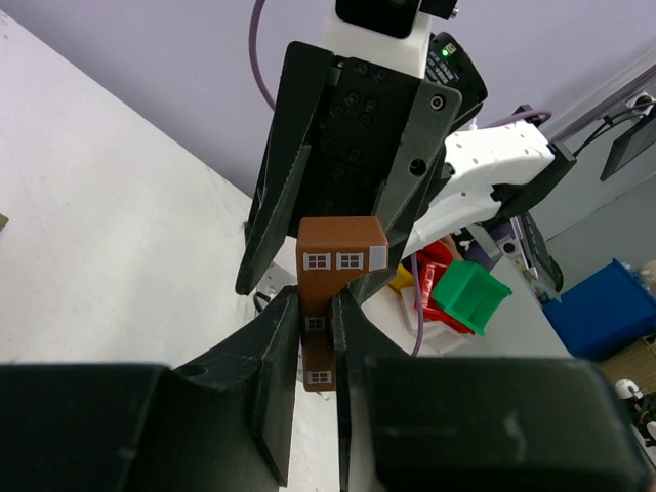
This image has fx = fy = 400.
<question>Is it the case that the point at 98,273 is closer to the camera than the point at 28,411? (yes/no)</question>
<answer>No.</answer>
<question>Tell me the distance from the viewpoint to the point at 613,21. [inches] No need to be exact.</question>
<answer>The distance from the camera to the point at 613,21 is 26 inches.</answer>
<question>Camera-to-point at 568,158 range in inches? No need to be exact.</question>
<answer>The distance between the lens and the point at 568,158 is 19 inches.</answer>
